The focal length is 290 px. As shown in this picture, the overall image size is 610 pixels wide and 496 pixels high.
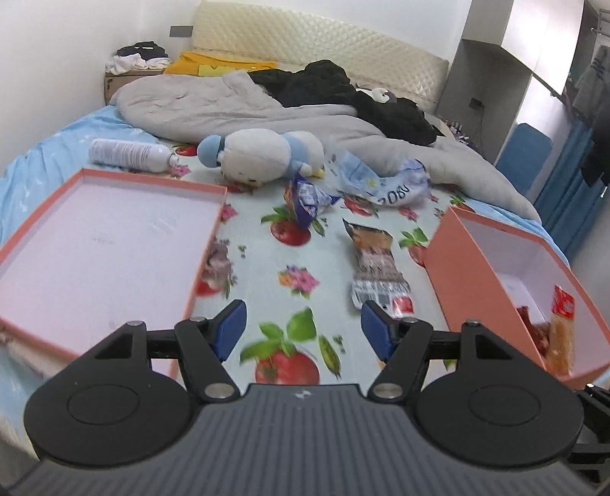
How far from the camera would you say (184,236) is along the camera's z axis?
393 millimetres

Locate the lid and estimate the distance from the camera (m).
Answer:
(95, 244), 0.329 m

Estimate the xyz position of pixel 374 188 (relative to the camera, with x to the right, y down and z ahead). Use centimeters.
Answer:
(15.7, -11.4, 61.6)

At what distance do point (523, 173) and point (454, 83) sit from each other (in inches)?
33.01

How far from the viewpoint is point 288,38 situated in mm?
1495

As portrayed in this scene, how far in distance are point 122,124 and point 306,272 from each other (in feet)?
2.314

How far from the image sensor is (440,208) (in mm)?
693

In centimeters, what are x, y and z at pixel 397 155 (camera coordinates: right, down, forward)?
(25.3, -23.0, 72.3)

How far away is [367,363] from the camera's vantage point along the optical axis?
30.2 centimetres

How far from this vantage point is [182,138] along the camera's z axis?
0.621 m

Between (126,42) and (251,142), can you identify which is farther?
(126,42)

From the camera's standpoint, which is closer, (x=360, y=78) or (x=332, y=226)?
(x=332, y=226)

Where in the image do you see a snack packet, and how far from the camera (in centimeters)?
(378, 275), 39.9 centimeters

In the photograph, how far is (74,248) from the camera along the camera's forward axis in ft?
1.013

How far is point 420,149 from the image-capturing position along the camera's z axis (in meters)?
0.784

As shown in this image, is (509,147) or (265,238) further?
(509,147)

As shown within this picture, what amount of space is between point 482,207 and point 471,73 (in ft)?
5.206

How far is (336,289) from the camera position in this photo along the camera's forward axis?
38.7 centimetres

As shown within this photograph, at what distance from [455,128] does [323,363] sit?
221.4cm
